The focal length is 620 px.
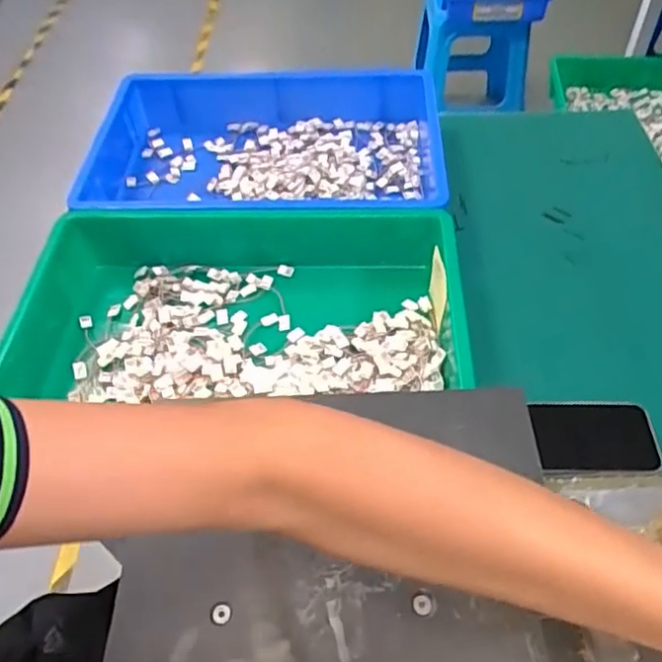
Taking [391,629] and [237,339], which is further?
[237,339]

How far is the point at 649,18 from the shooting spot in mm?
1671

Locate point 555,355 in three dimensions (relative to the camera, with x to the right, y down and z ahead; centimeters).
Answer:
(32.2, 3.5, 88.2)

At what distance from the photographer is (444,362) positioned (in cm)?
60.1

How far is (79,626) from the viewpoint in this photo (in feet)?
1.846

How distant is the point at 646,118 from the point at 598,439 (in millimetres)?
985

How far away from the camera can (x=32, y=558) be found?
0.702 metres

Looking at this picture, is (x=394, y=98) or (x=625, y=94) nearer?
(x=394, y=98)

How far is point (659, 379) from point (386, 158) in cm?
48.9

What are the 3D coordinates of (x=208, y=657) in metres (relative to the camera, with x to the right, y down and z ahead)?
(-0.077, 0.205, 0.386)

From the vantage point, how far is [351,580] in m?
0.407

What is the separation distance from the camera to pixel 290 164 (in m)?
0.786

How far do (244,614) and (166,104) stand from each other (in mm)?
693

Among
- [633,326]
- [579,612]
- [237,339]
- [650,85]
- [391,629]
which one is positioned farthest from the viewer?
[650,85]

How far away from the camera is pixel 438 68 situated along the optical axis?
1948mm

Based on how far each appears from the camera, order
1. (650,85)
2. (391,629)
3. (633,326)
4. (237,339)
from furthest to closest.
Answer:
(650,85)
(633,326)
(237,339)
(391,629)

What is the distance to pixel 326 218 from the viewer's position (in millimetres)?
664

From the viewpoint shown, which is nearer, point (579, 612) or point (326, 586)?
point (579, 612)

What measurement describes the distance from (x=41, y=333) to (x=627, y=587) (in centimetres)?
61.3

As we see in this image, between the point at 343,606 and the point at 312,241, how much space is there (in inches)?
15.92

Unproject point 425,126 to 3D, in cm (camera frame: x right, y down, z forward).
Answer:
(13.1, -28.4, 85.5)

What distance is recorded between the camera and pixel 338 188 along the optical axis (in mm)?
794

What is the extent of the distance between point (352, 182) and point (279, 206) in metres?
0.152
